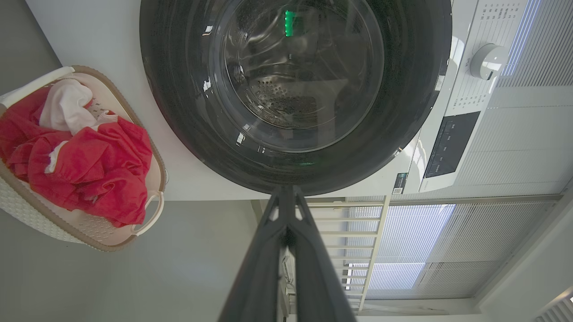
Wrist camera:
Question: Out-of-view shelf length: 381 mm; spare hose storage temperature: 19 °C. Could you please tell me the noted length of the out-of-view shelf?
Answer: The noted length of the out-of-view shelf is 381 mm.

Question: Please tell me the depth of the surface at <125, 266> as seen from the camera. Give it in inches.
Answer: 21.7 inches

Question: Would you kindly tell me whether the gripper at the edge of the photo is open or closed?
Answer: Closed

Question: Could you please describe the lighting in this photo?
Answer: Dim and rather muted

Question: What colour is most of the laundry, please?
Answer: Red

